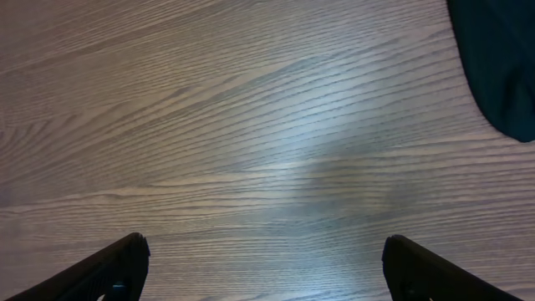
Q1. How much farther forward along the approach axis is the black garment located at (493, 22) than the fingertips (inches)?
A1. 9.1 inches

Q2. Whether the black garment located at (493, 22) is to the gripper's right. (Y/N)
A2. Y

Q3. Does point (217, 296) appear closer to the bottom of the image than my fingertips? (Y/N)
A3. Y

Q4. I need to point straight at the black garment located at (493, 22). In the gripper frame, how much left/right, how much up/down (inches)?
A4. right: 9.0 inches, up: 3.0 inches

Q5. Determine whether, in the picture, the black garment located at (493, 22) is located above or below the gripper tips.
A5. above

